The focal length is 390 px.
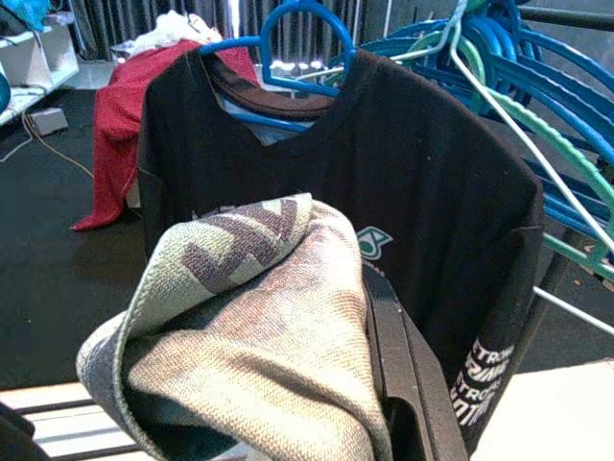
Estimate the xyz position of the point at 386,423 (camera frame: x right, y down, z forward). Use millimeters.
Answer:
(14, 35, 67)

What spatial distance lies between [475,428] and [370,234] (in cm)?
18.4

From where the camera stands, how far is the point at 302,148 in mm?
325

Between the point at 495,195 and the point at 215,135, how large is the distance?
244mm

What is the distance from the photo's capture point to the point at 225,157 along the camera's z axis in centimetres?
36.9

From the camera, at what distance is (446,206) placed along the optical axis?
0.950 ft

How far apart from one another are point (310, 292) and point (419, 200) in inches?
9.57

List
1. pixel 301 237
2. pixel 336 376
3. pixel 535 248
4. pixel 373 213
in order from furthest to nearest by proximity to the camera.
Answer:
pixel 373 213 → pixel 535 248 → pixel 301 237 → pixel 336 376

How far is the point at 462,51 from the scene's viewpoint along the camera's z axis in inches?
11.53

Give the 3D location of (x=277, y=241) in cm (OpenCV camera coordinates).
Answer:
(-0.6, 0.3, 8.0)

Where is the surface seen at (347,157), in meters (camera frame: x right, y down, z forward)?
(0.033, -0.054, 0.315)

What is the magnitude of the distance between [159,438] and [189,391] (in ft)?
0.059

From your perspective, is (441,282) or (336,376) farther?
(441,282)

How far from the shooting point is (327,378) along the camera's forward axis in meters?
0.065

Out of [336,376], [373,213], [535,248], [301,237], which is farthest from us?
[373,213]

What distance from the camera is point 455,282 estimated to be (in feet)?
0.995

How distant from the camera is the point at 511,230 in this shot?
259mm

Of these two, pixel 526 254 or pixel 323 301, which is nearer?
pixel 323 301

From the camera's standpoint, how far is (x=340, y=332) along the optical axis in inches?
2.83

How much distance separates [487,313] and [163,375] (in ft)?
0.907

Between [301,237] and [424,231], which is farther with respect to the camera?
[424,231]

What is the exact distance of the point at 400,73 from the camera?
27.6 cm

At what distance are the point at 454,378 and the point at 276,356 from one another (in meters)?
0.310
